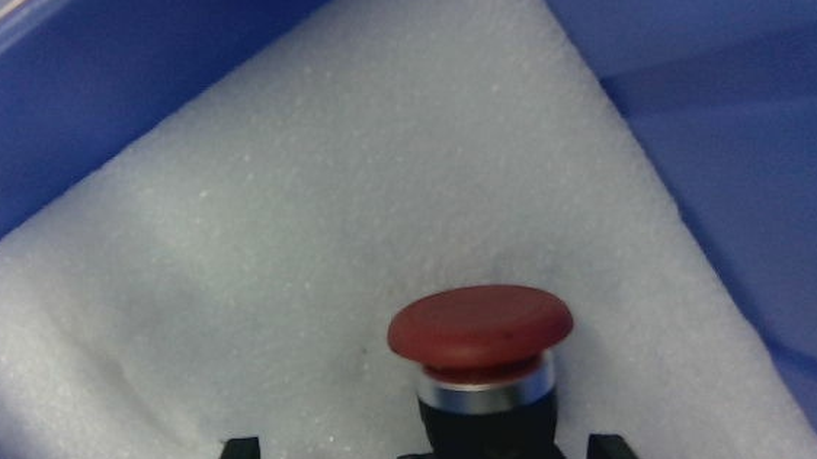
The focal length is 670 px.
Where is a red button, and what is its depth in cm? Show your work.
Location: (473, 328)
Opposite edges: (388, 335), (572, 321)
Size in the image = √((572 − 388)² + (335 − 321)²) = 185 px
Physical size ≈ 3.7 cm
Depth = focal length × physical size ÷ size in the image = 670 × 3.7 ÷ 185 = 13.4 cm
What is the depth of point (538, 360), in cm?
13.3
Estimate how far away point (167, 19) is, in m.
0.130
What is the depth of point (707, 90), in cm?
12.5
